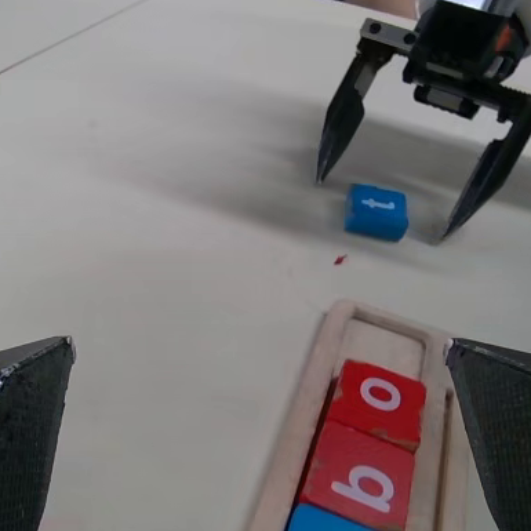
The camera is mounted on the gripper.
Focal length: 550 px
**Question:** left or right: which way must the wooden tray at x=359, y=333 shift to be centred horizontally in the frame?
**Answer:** Left

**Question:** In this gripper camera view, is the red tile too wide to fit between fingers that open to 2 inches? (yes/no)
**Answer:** No

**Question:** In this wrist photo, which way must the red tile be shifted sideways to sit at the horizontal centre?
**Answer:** Left

